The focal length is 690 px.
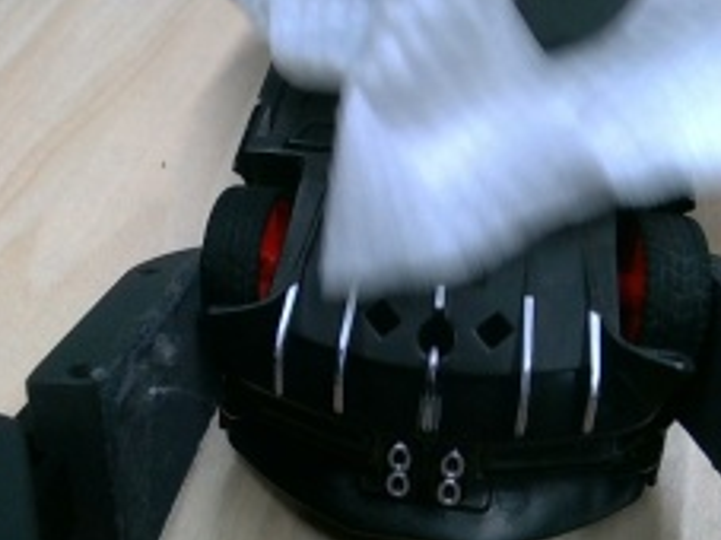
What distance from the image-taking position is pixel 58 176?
0.475 ft

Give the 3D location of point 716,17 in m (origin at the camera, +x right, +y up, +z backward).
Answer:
(0.050, 0.035, -0.093)

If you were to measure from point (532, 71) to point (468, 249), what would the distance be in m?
0.03

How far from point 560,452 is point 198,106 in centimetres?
11.0

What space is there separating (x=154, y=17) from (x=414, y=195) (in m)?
0.12

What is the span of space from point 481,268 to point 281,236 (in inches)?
1.03

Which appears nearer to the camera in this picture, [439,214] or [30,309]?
[439,214]

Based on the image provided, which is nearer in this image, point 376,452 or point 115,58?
point 376,452

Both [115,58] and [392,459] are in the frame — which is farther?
[115,58]

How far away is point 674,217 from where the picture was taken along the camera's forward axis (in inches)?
3.26

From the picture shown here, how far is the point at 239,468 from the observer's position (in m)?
0.11

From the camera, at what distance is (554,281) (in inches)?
3.08

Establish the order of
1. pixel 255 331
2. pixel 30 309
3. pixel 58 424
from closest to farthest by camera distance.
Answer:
1. pixel 58 424
2. pixel 255 331
3. pixel 30 309

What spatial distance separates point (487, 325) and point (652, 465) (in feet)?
0.13

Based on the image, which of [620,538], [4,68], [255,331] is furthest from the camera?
[4,68]

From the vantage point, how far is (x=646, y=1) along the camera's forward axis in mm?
93

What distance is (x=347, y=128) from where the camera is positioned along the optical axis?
78mm

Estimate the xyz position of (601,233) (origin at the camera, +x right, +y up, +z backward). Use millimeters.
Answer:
(29, 4, -80)

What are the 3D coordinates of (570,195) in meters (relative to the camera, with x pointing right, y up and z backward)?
(0.025, 0.009, -0.080)

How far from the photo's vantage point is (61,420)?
2.47 inches

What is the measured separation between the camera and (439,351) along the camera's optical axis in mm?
78

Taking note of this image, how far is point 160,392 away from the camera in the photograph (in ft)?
0.24

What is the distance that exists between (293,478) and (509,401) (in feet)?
0.12
